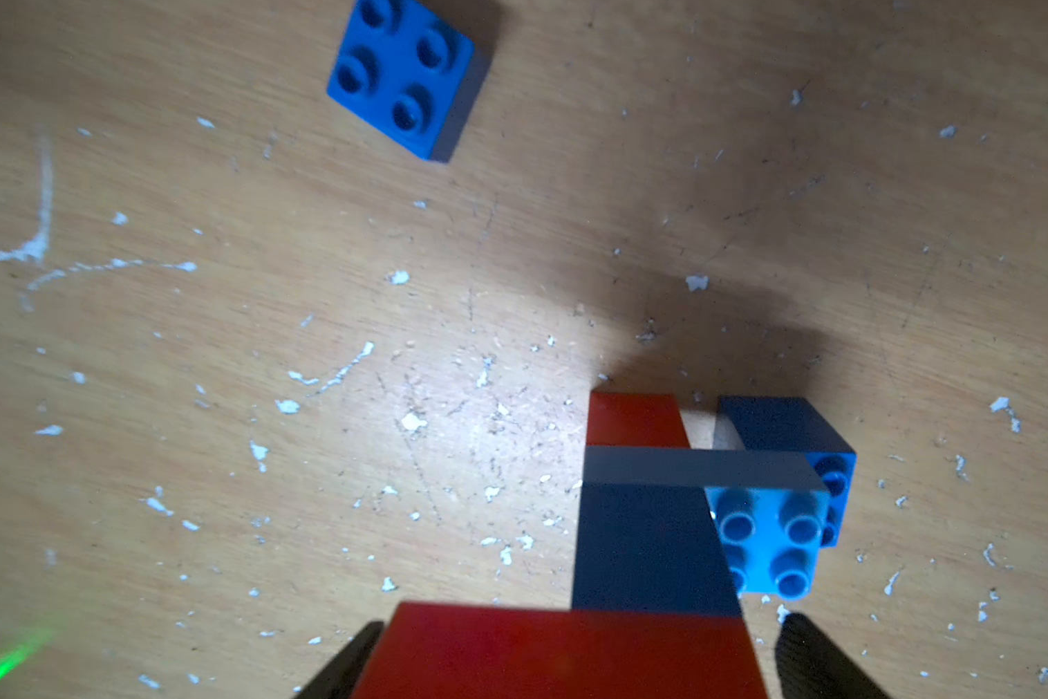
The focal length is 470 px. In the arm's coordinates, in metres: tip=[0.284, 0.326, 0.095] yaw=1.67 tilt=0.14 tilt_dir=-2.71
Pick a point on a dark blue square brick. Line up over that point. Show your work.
Dark blue square brick: at (411, 69)
Going straight down, the gripper lands at: (586, 439)
Gap right in the picture ~ -0.048 m
Gap up in the picture ~ 0.111 m
Picture right, in the arm's axes = (cos(yaw), sin(yaw)) = (cos(1.67), sin(1.67)) = (-0.099, 0.995)
Picture up, in the arm's axes = (-sin(yaw), cos(yaw)) = (-0.995, -0.099)
Move = gap right * picture right + gap up * picture up = -0.048 * (-0.099, 0.995) + 0.111 * (-0.995, -0.099) = (-0.106, -0.059) m
Goal = tip + move = (0.284, 0.326) + (-0.106, -0.059) = (0.178, 0.267) m
Distance to move = sqrt((-0.106)**2 + (-0.059)**2) = 0.121 m
Lined up before the move (within 0.02 m)? 0.121 >= 0.02, so no
